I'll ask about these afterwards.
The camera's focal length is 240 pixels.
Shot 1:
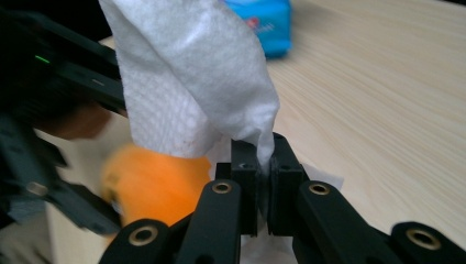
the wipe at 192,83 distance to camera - 0.079 m.
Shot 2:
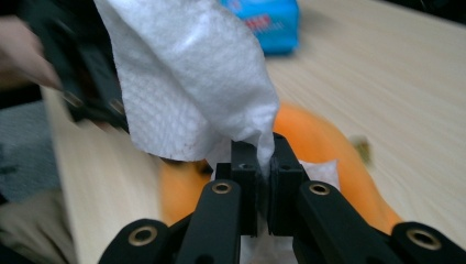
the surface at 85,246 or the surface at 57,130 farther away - The surface at 57,130.
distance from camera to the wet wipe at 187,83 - 0.079 m.
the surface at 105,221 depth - 0.204 m.
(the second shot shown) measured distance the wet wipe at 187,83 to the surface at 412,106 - 0.296 m.
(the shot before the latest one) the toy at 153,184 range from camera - 0.114 m.
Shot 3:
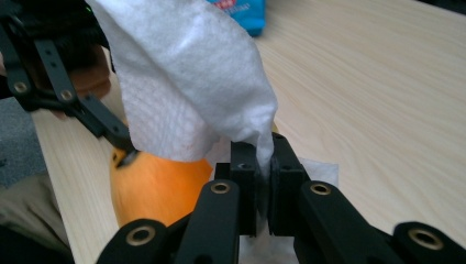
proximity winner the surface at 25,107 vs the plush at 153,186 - The plush at 153,186.
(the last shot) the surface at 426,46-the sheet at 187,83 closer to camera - The sheet at 187,83.
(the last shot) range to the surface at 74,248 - 0.195 m.
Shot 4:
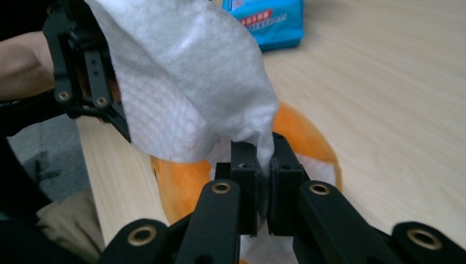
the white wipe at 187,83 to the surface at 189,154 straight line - 0.040 m.
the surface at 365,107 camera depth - 0.258 m.
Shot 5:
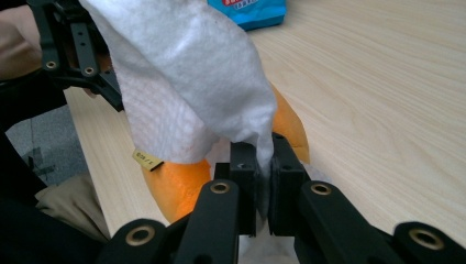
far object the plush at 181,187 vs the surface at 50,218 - The surface at 50,218.
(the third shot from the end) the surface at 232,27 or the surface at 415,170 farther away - The surface at 415,170.
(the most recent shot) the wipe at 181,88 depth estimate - 0.079 m.
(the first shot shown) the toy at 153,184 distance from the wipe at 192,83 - 0.059 m.
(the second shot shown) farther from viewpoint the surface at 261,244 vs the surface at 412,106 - The surface at 412,106.
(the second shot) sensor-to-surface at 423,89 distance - 0.292 m.
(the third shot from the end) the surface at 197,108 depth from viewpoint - 0.085 m.
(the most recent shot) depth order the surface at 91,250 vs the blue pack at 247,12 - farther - The blue pack at 247,12.
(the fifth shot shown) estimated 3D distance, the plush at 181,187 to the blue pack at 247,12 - 0.304 m.
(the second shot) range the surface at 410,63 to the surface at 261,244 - 0.364 m.
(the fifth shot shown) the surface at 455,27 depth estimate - 0.288 m.
